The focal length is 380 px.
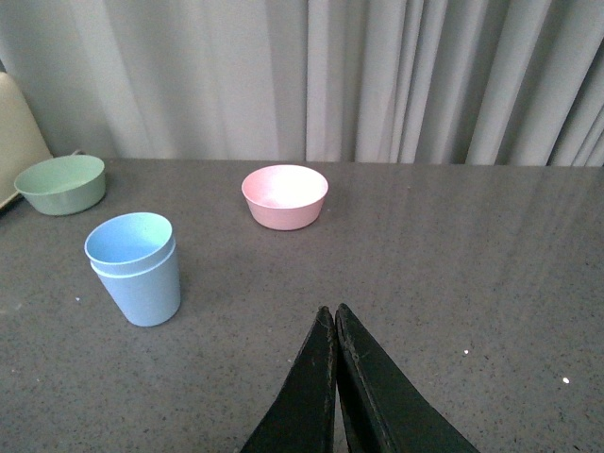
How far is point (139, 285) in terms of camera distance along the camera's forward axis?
0.339 metres

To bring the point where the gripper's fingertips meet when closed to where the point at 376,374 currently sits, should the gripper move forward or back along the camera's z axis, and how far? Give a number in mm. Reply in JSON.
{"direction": "back", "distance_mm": 28}

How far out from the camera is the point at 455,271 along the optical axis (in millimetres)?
455

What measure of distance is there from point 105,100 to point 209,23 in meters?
0.238

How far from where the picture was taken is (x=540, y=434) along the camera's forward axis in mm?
297

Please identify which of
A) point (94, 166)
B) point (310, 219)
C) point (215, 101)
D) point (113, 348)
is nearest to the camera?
point (113, 348)

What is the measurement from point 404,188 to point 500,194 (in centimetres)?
15.5

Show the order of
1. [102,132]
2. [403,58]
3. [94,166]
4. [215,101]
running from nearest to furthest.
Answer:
[403,58] < [94,166] < [215,101] < [102,132]

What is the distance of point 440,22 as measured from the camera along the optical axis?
52.5 centimetres

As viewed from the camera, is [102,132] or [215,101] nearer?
[215,101]

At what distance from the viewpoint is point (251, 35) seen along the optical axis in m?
0.562

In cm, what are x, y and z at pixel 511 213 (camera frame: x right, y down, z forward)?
(31.6, -2.6, 56.2)

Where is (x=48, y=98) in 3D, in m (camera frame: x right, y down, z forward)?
(-0.450, -0.235, 0.660)

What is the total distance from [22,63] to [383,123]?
60.9cm

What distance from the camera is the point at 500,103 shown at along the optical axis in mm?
614

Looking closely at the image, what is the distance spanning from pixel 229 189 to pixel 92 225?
20.9 centimetres

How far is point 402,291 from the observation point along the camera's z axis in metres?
0.427

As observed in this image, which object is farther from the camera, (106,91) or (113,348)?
(106,91)

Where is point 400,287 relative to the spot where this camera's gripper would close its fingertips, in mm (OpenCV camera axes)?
(105, 43, 332)

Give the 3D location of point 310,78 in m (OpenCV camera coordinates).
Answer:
(0.012, -0.242, 0.597)

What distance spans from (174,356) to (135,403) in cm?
5.2

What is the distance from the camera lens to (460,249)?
1.608 feet

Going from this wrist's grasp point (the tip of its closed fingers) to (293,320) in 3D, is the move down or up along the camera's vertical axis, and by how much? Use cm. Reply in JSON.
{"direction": "down", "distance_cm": 7.1}

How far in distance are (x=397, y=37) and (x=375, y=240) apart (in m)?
0.295

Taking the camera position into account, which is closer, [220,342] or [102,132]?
[220,342]

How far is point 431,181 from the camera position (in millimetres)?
645

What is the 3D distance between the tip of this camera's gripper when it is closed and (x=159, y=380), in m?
0.293
